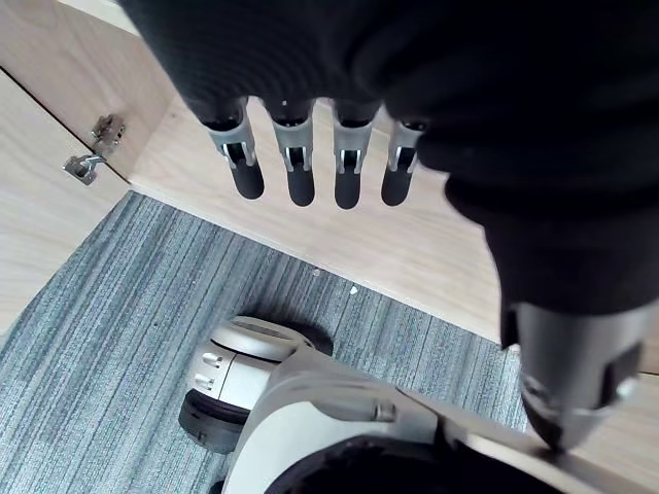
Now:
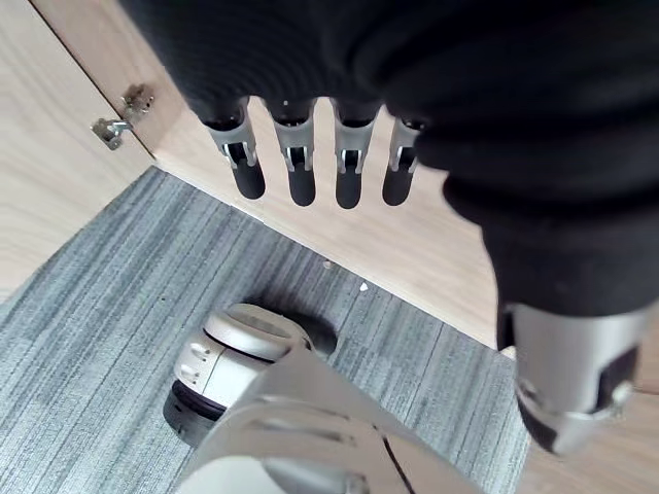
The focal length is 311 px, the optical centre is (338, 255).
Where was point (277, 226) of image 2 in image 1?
[263, 240]
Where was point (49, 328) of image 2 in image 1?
[43, 367]
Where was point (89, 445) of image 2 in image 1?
[99, 476]
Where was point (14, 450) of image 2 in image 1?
[25, 490]
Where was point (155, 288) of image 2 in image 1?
[146, 314]
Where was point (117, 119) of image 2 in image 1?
[89, 154]
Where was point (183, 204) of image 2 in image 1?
[165, 226]
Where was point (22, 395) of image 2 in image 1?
[24, 437]
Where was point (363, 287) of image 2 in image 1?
[353, 290]
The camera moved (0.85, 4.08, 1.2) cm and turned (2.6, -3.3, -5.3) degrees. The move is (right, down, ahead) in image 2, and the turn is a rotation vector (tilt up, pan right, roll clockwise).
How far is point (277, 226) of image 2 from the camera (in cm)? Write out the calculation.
Match in image 1: (263, 240)
Lens distortion: small
Corrected for the turn = (263, 240) rotated by (-2.6, 3.3, 5.3) degrees = (283, 248)
Parallax in y = 248 − 226 = 22 px
Pixels from centre = 248 − 255 = -7 px
Depth = (focal length × move down − pixels from centre × move ahead) / parallax = (311 × 4.08 − (-7) × 1.2) / 22 = (1268.88 − (-8.4)) / 22 = 1277.28 / 22 = 58.1 cm
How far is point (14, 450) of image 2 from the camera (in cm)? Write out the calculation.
Match in image 1: (25, 490)
Lens distortion: too large to triangulate
Depth by eye ≈ 47.6 cm
